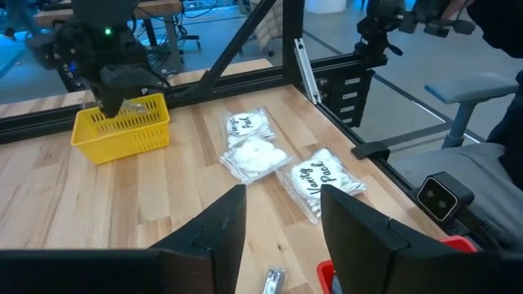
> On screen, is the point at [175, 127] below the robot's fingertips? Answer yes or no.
No.
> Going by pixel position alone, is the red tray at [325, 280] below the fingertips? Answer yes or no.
Yes.
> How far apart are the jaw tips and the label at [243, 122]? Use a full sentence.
The straight-line distance between the gripper tips and the label at [243, 122] is 38.0cm.
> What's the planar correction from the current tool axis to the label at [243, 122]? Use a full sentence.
In the gripper's frame, pointing the fingers straight at the label at [243, 122] calls for a shift of 4.6cm left and 6.3cm down.
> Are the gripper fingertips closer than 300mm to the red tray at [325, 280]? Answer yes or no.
yes
